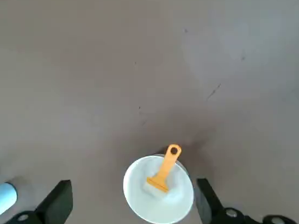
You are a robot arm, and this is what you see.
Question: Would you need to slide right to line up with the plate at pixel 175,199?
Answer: Yes.

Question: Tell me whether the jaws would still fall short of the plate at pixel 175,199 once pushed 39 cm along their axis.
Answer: No.

